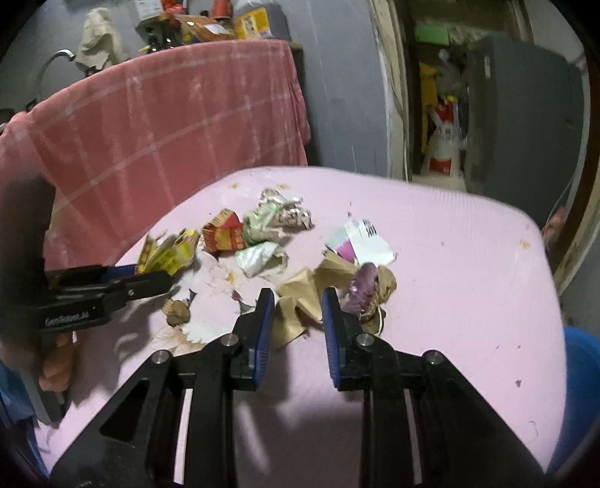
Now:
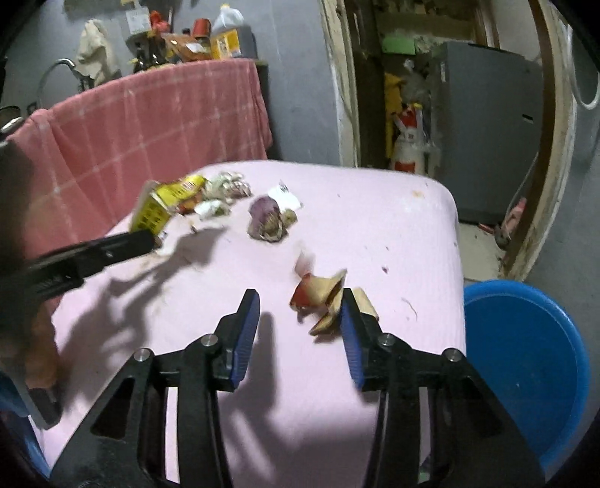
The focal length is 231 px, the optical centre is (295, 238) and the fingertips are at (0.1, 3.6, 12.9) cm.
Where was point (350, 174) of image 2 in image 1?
[440, 202]
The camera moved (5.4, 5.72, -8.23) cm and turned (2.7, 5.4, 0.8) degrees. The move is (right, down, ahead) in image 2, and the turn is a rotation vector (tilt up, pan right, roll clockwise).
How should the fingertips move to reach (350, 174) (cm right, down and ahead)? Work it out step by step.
Same point in image 1: (440, 202)
Lens distortion: too large to triangulate
Depth by eye ≈ 30.3 cm
Right of the camera ≈ 7.6 cm
Down from the camera ≈ -8.7 cm
From the fingertips = (right, down, depth) − fingertips = (7.6, -8.7, 30.3) − (0.1, 3.6, 12.9) = (7.5, -12.3, 17.4) cm
Between the fingers? no
